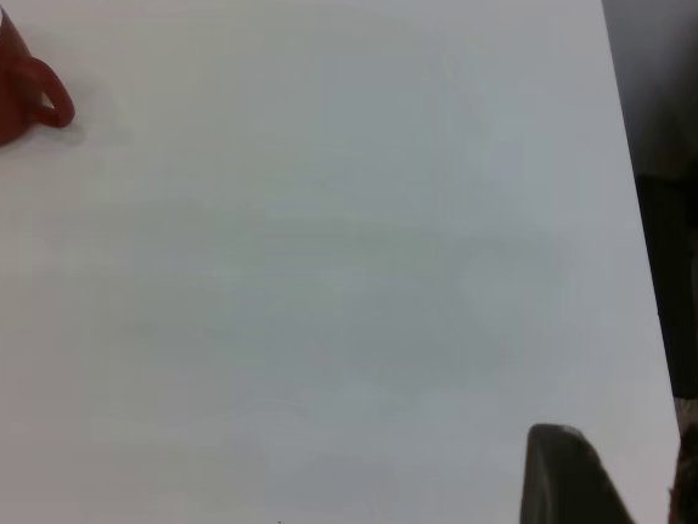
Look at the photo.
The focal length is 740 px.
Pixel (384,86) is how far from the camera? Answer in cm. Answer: 59.8 centimeters
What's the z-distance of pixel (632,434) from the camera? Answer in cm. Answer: 46.5 centimeters
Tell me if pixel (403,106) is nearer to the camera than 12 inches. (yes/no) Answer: no
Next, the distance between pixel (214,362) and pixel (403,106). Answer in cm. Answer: 25.6 centimeters
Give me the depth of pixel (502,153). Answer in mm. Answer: 571 millimeters
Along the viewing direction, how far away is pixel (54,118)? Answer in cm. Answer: 53.7 centimeters
